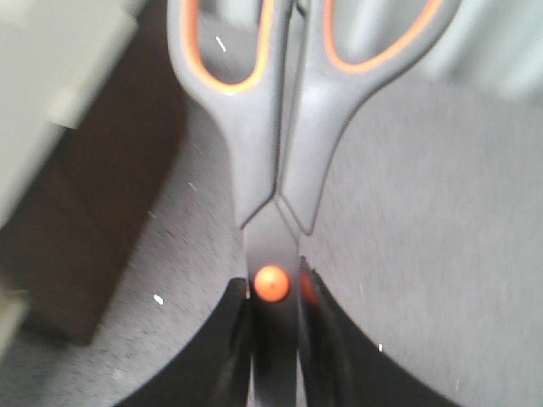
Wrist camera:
Need depth of the spot at pixel (475, 255) from the camera. (Unit: cm) Digits only.

47

Ranking the spot at pixel (204, 83) and the spot at pixel (215, 74) by distance from the camera, which comes out farther?

spot at pixel (215, 74)

What's the length of the vector from the spot at pixel (355, 192) to the spot at pixel (519, 326) in cm? Digits only.

22

